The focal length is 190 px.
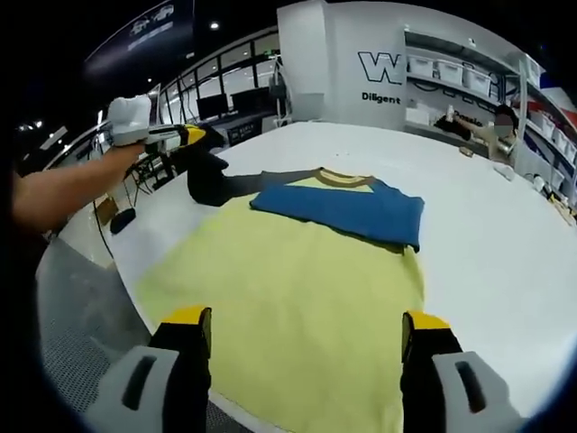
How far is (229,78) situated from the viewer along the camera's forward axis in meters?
3.090

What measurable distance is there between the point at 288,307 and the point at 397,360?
124 millimetres

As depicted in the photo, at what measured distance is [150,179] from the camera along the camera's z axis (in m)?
2.953

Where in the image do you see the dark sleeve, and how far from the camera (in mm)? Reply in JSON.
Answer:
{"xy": [241, 183], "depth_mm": 418}

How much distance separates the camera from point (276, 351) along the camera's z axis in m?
0.149

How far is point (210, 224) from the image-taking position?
306mm

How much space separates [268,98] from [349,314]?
2933 millimetres

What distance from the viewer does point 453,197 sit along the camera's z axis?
324mm

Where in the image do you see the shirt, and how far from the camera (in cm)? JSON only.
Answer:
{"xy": [297, 289], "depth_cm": 20.4}

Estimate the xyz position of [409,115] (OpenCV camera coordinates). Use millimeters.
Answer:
(1134, -1124, 1461)

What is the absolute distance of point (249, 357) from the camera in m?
0.144

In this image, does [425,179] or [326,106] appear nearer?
[425,179]

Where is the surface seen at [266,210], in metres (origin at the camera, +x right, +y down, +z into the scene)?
(-0.054, -0.026, 0.320)

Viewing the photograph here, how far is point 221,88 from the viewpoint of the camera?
10.873 feet

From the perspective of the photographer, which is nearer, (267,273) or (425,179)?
(267,273)

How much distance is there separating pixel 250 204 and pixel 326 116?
7.622 ft

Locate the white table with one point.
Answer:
[487, 244]

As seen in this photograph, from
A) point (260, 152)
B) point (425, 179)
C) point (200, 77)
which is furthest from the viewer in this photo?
point (200, 77)

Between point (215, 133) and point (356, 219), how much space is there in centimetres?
31.3

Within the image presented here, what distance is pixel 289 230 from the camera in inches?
11.03
